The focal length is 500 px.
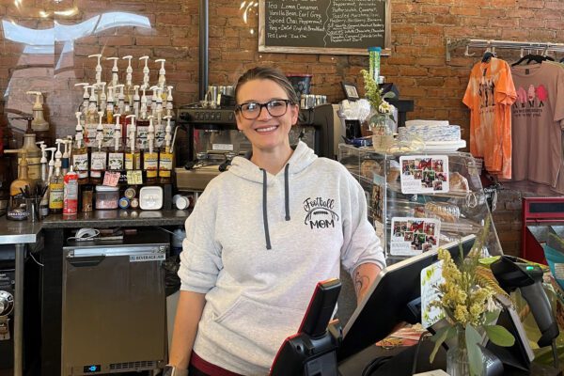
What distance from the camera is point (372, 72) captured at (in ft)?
9.74

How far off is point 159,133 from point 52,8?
1.25m

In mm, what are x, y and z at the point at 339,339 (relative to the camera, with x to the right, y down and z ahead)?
(92, 243, 804)

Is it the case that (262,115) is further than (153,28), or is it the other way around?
(153,28)

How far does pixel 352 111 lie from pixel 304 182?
1389mm

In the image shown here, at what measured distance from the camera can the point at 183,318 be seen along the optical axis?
1.49m

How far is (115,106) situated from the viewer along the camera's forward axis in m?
3.16

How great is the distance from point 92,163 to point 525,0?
3.52m

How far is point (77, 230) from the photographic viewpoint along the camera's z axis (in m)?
2.88

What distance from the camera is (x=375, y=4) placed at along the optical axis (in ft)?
12.5

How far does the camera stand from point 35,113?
132 inches

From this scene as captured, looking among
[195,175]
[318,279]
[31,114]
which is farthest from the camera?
[31,114]

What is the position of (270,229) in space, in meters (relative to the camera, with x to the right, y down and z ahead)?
(-0.03, 0.12, 1.44)

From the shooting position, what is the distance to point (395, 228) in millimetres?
1963

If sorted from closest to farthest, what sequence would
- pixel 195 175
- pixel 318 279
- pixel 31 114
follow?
pixel 318 279, pixel 195 175, pixel 31 114

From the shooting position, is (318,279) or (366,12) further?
(366,12)

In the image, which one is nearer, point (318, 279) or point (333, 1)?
point (318, 279)

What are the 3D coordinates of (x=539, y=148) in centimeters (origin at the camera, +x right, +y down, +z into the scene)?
(187, -29, 365)

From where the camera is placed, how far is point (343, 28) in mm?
3783

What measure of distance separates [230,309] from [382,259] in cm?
47

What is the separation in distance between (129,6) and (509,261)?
10.6ft

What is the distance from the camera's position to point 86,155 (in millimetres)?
2959

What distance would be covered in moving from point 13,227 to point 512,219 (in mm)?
3618
